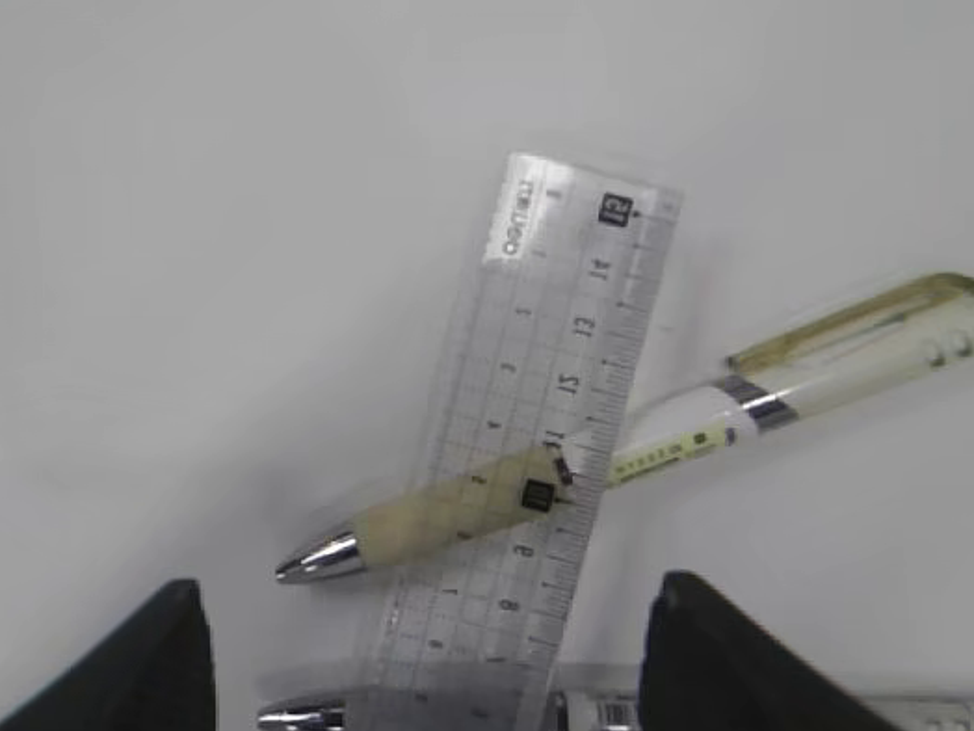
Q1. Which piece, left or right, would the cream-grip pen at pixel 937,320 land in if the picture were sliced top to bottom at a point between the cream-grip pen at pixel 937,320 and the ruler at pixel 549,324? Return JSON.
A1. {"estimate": "right"}

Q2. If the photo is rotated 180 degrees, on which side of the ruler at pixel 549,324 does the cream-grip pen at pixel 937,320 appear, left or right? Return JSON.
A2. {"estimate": "left"}

